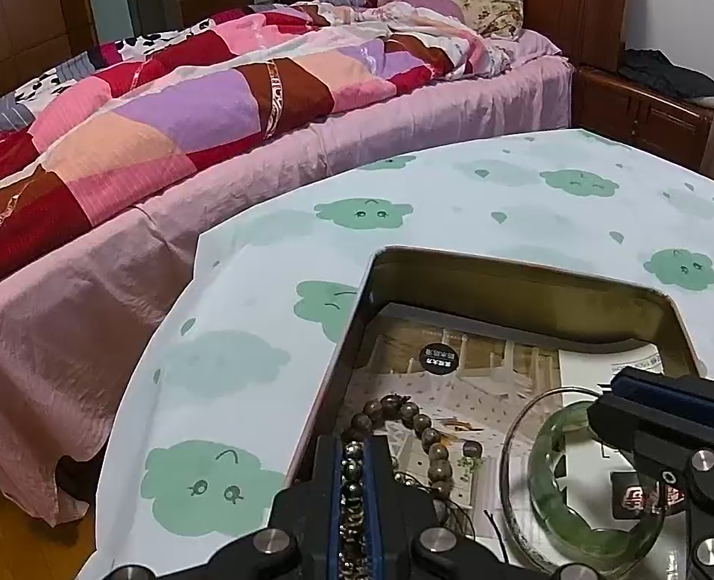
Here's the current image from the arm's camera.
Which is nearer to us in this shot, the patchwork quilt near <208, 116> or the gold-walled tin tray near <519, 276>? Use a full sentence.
Between the patchwork quilt near <208, 116> and the gold-walled tin tray near <519, 276>, the one closer to the camera is the gold-walled tin tray.
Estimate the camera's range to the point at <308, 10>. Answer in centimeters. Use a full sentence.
The distance from the camera to the point at <308, 10> is 140.2 centimeters.
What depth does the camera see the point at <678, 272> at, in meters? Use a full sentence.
In this image, the depth of the point at <678, 272> is roughly 0.269 meters.
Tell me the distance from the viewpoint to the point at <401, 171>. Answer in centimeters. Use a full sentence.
From where the picture was taken, the point at <401, 171> is about 37.5 centimeters away.
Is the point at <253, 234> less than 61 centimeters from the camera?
Yes
